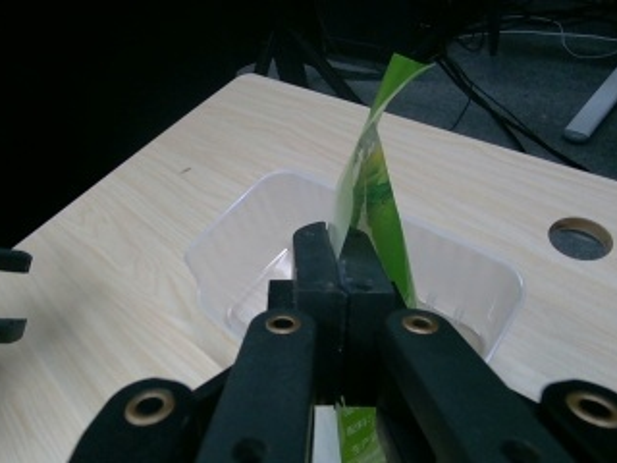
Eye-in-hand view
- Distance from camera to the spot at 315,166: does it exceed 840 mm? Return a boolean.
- False
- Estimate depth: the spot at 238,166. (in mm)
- Roughly 548 mm.
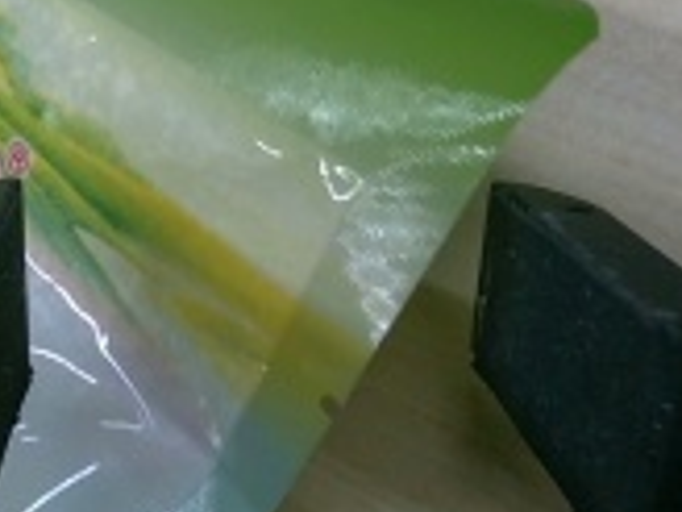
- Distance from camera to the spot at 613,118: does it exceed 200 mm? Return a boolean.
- False
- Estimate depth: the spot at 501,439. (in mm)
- Roughly 128 mm.
